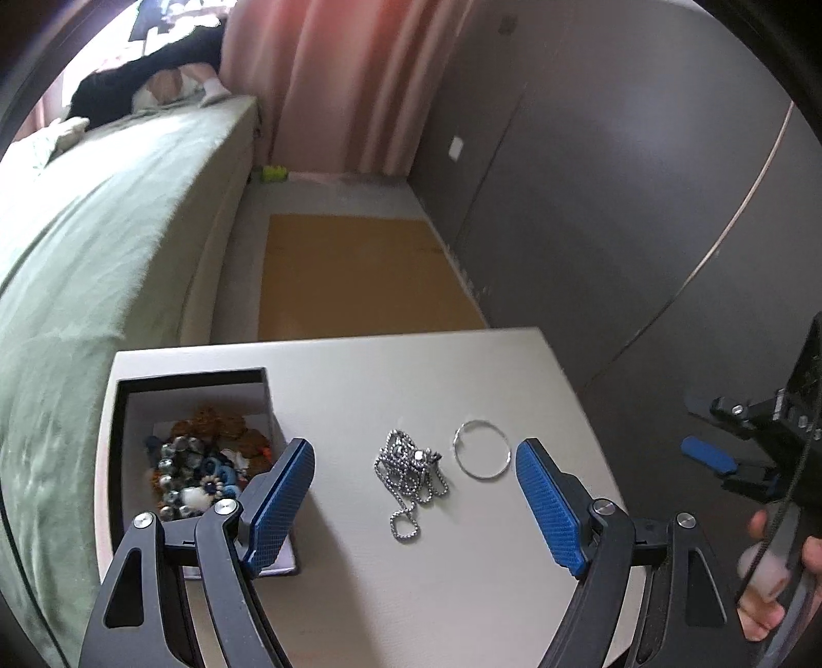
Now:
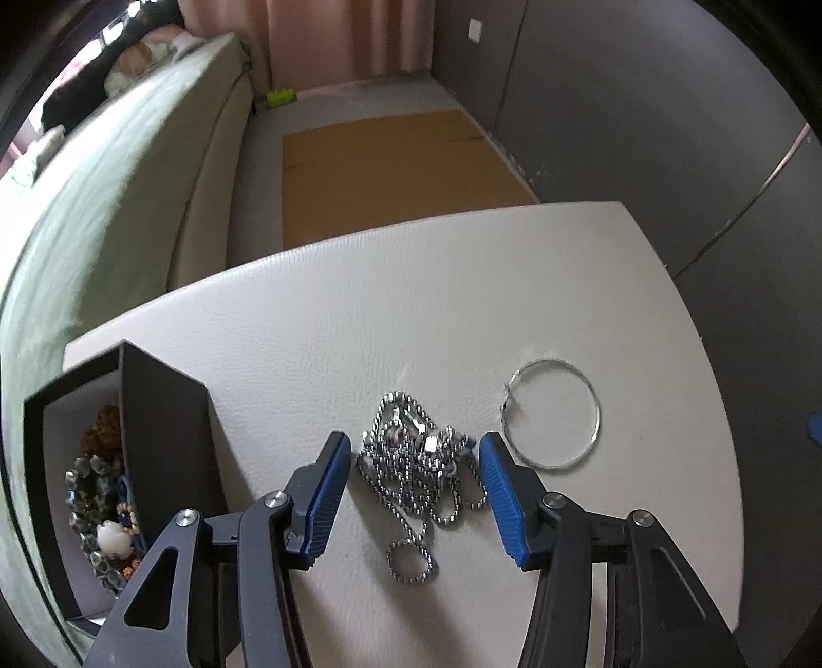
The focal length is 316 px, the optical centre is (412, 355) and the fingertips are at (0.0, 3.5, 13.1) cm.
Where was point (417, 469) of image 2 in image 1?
[410, 469]
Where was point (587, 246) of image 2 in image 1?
[509, 359]
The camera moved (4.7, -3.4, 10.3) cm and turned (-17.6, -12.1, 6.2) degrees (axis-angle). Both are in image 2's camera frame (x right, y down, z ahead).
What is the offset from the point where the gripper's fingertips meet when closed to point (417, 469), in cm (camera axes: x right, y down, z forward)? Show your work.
Match in image 1: (410, 469)
Lens distortion: small
With the camera's turn undone = (410, 469) rotated by (17.6, 12.1, -6.2) degrees = (483, 365)
Shift in y = 365 − 469 = -104 px
Pixels from centre = 365 − 355 = 10 px
Depth = (focal length × move down − pixels from centre × move ahead) / shift = (316 × (-3.4) − 10 × 10.3) / (-104) = (-1074.4 − 103) / (-104) = -1177.4 / (-104) = 11.3 cm
Right of the camera ≈ 0.2 cm
Down from the camera ≈ 4.2 cm
Offset = (right, down, depth) − fingertips = (0.2, 4.2, 11.3) − (0.0, 3.5, 13.1) = (0.2, 0.7, -1.8) cm
Between the fingers? yes
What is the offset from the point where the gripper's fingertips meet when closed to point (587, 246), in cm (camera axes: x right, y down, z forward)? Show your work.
Match in image 1: (509, 359)
Lens distortion: too large to triangulate
Estimated depth ≈ 16.2 cm
Right of the camera ≈ 10.6 cm
Down from the camera ≈ -6.6 cm
Offset = (right, down, depth) − fingertips = (10.6, -6.6, 16.2) − (0.0, 3.5, 13.1) = (10.6, -10.1, 3.1) cm
Between the fingers? no
